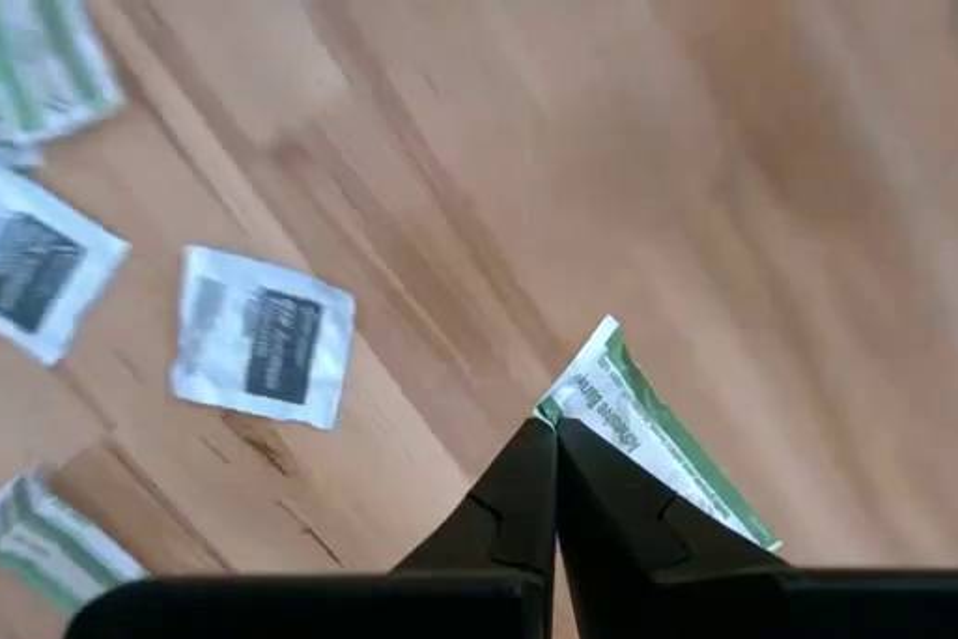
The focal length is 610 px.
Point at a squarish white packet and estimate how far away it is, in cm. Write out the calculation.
Pixel: (264, 316)
Endpoints: (180, 320), (348, 356)
Span in the image = sqrt((348 - 180)^2 + (356 - 320)^2) = 172 px
Actual span: about 5.6 cm
Depth = focal length * actual span / span in the image = 610 * 5.6 / 172 = 19.9 cm
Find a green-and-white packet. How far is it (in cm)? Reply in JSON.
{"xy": [56, 92], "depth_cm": 18.2}
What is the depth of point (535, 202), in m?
0.191
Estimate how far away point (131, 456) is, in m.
0.207
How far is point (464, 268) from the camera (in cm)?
19.5
